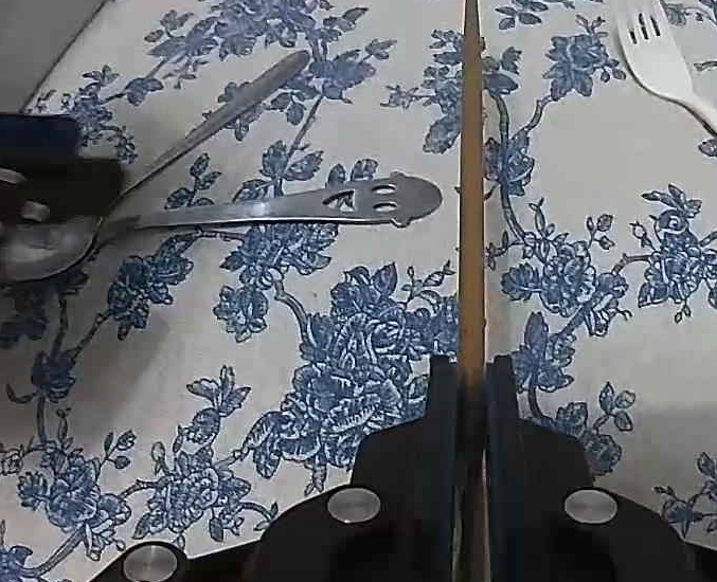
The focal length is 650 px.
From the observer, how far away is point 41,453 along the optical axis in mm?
180

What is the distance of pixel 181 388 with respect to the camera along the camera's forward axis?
185 millimetres

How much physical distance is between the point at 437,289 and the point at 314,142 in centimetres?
7.1

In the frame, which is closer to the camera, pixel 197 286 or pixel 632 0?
pixel 197 286

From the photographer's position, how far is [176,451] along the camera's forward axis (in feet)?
0.577

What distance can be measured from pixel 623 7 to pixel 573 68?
4.6 cm

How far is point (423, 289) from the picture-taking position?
189 millimetres

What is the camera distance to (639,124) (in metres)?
0.205

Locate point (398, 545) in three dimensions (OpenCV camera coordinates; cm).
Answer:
(0.4, 3.3, 8.1)

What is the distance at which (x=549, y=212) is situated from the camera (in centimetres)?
19.5

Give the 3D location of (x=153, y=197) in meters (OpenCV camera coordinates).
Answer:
(-0.072, -0.031, 0.219)

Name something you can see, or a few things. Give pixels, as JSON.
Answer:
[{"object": "brown chopstick", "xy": [469, 183]}]

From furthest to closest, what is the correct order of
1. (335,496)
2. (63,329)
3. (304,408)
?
(63,329) > (304,408) > (335,496)

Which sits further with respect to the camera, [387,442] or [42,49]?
[42,49]

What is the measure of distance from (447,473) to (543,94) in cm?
16.7

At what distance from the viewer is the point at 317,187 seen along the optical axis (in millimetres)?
211

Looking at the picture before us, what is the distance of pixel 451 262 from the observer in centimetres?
19.1

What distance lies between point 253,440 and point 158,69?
16.0 centimetres
